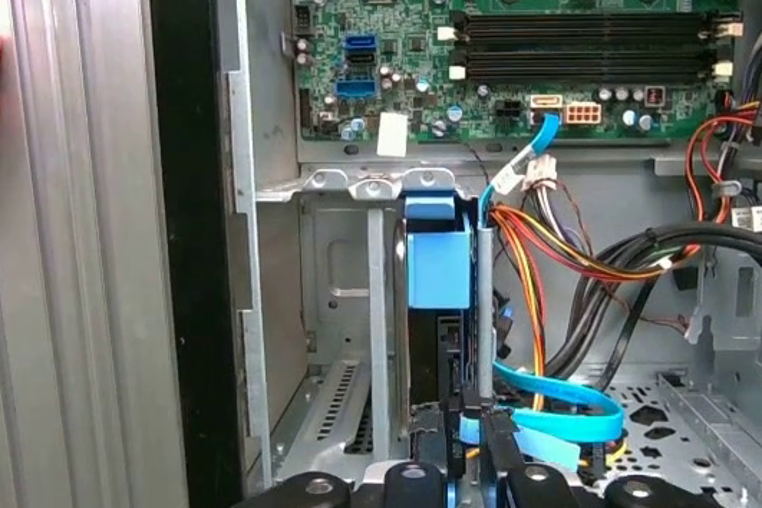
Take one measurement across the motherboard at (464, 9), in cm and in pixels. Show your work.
Actual span ≈ 24.2 cm
Edge pixels: (296, 9), (736, 9)
Apparent span = 736 - 296 = 440 px
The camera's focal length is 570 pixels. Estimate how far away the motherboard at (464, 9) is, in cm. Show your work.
Depth = focal length × actual span / apparent span = 570 × 24.2 / 440 = 31.4 cm
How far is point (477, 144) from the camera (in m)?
0.333
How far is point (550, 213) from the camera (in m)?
0.314
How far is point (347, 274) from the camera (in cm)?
35.5
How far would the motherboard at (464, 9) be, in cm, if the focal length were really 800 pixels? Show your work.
Depth = focal length × actual span / apparent span = 800 × 24.2 / 440 = 44.0 cm
